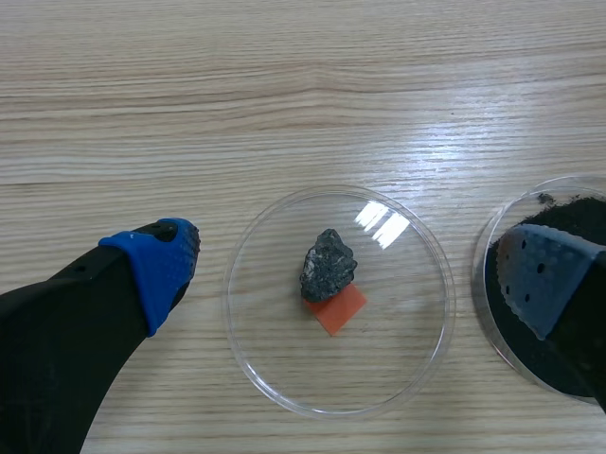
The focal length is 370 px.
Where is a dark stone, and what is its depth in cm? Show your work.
Location: (329, 265)
Opposite edges: (301, 292), (347, 246)
Size in pixels = √((347 - 301)² + (292 - 246)²) = 65 px
Actual size ≈ 2.7 cm
Distance from the camera = focal length · actual size / size in pixels = 370 · 2.7 / 65 = 15.4 cm
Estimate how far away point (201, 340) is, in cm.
15.9
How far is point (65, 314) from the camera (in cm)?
6.8
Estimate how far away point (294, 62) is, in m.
0.187
